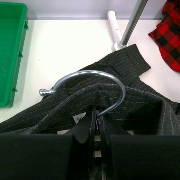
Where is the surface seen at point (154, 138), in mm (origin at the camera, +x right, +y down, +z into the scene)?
(15, 11, 33)

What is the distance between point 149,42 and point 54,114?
55.7cm

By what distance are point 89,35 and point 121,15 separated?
181 mm

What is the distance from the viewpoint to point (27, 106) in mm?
438

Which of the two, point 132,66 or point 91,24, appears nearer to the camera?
point 132,66

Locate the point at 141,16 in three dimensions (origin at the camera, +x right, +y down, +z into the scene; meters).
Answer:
(0.229, -0.323, 0.627)

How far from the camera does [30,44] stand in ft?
1.737

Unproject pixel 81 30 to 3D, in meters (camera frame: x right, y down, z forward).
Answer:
(-0.032, -0.230, 0.571)

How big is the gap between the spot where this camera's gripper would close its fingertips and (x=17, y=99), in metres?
0.371

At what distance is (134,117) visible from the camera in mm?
136

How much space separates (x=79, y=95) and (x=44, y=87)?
0.361 metres

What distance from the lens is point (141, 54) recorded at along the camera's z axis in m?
0.540

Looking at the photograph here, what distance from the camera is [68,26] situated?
1.887ft

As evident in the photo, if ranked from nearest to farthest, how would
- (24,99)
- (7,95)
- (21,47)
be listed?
(7,95)
(24,99)
(21,47)

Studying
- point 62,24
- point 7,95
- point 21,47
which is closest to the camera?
point 7,95

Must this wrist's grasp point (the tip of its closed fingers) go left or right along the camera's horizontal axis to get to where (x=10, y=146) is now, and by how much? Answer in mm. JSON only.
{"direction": "left", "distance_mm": 27}

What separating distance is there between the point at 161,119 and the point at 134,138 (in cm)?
9.9

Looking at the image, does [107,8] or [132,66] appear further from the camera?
[107,8]

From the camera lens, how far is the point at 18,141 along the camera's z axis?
3.5cm

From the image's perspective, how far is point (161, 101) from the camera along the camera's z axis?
12.4 centimetres

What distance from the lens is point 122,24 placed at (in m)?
0.602

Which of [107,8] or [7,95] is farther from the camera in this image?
[107,8]

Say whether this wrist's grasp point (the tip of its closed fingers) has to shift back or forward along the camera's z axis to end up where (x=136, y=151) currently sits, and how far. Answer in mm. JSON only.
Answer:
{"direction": "back", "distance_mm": 111}

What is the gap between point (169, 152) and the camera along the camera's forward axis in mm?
31

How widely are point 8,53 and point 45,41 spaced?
0.130m

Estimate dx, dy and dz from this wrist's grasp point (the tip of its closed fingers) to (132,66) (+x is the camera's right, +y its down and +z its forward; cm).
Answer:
(13.3, -9.9, 33.4)

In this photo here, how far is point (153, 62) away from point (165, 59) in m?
0.052
